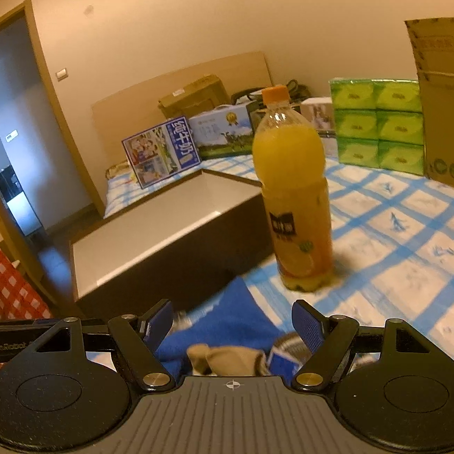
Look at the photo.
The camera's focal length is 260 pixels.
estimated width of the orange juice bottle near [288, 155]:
8.1cm
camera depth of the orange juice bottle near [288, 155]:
27.5cm
